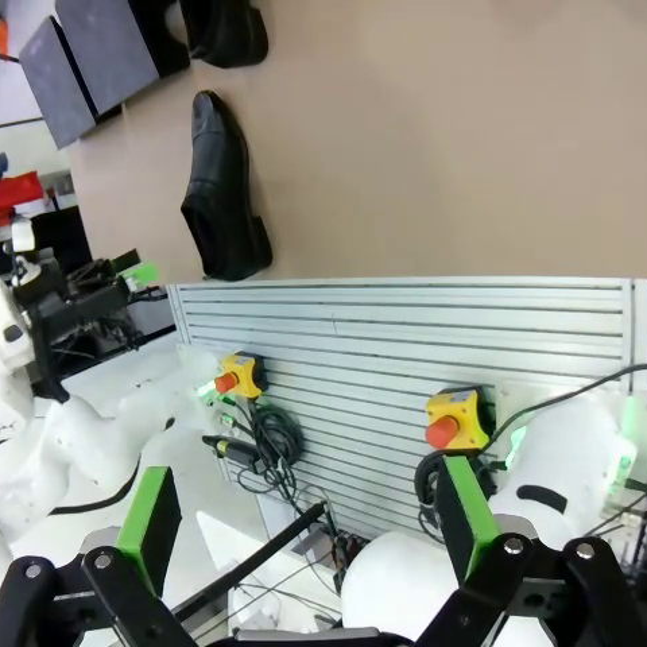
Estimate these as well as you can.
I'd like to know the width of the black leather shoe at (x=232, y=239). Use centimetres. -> About 8.8 centimetres.
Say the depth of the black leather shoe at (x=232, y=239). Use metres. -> About 0.643 metres.
